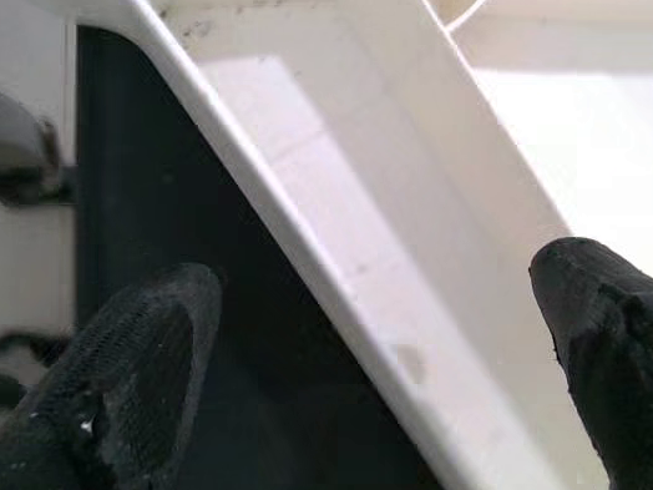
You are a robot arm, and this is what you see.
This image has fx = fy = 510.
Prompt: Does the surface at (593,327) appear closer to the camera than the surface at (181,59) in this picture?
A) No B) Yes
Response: B) Yes

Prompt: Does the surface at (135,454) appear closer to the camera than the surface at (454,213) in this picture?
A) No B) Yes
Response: B) Yes

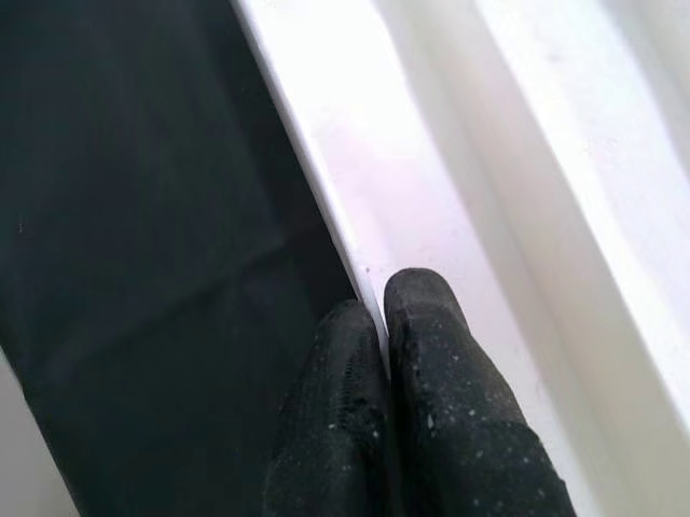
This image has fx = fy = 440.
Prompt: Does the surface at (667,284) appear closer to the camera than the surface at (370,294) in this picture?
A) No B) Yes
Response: A) No

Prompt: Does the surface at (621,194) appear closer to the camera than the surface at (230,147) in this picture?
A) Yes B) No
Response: A) Yes

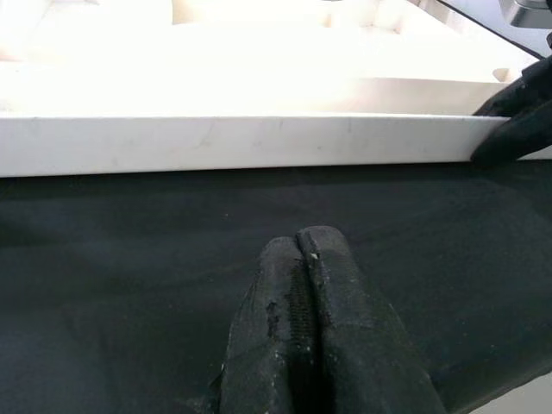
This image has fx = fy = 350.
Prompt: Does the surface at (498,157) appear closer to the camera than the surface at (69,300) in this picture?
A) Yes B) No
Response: B) No

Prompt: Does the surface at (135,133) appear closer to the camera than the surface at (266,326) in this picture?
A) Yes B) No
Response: B) No

